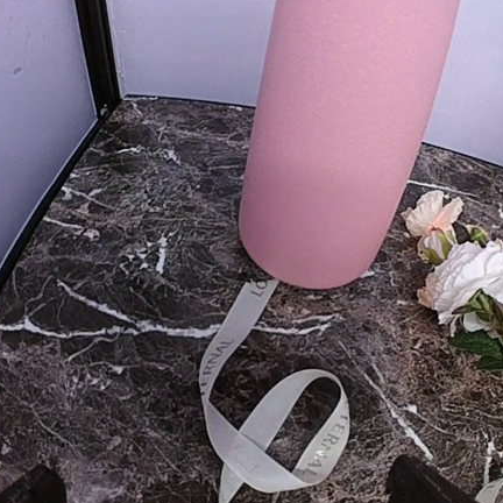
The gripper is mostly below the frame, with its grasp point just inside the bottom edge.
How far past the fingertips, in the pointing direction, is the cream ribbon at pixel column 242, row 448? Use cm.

~11.1 cm

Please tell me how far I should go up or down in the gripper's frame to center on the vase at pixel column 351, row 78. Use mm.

up 107 mm

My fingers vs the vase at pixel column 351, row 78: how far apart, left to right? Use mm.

right 63 mm

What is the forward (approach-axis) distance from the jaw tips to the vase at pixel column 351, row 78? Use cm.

~13.7 cm

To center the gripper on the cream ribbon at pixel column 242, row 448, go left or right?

right

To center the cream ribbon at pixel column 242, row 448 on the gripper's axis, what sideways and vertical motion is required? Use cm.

right 1.3 cm, then down 10.8 cm

